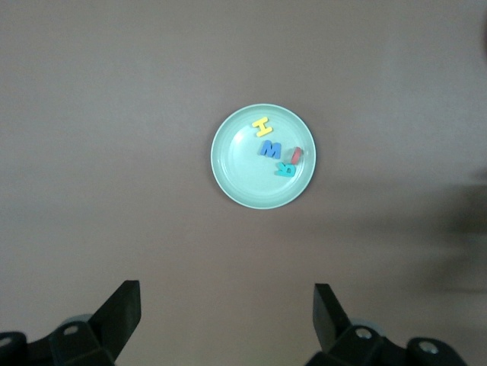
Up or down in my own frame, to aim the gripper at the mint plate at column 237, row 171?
Up.
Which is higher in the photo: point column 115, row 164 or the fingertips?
Point column 115, row 164.
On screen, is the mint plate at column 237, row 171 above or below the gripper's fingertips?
Above.
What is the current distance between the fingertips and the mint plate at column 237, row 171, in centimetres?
43.6 centimetres.
